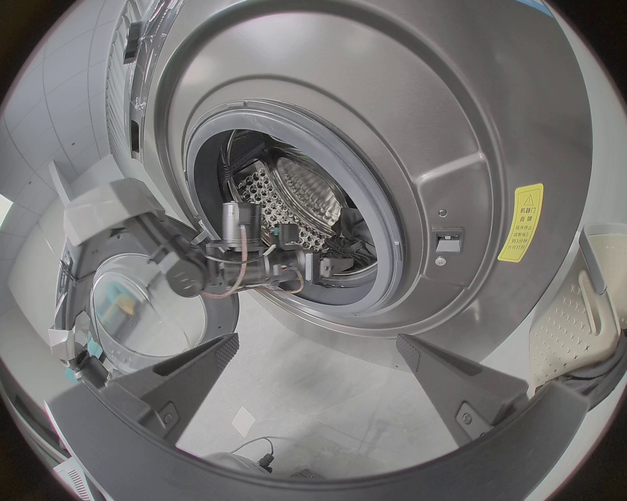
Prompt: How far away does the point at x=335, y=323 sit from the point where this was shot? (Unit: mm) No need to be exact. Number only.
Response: 324

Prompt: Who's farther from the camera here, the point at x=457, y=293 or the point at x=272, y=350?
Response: point at x=272, y=350

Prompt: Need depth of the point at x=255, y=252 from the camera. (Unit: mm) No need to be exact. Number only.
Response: 229

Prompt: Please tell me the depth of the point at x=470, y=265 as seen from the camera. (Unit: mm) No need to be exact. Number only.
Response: 97

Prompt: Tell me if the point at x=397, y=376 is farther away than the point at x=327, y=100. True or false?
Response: true

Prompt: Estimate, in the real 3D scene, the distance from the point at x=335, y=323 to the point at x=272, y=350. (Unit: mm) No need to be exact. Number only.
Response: 431

